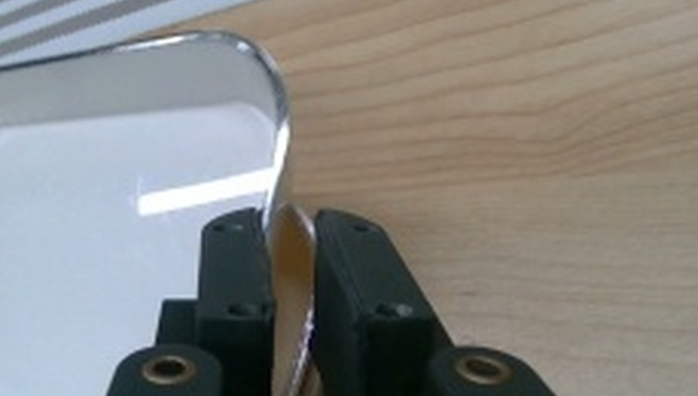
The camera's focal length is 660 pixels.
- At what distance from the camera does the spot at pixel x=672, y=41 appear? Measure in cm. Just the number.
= 15.9
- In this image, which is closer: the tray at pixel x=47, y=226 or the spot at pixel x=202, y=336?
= spot at pixel x=202, y=336
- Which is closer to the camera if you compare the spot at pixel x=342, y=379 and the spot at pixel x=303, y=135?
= spot at pixel x=342, y=379
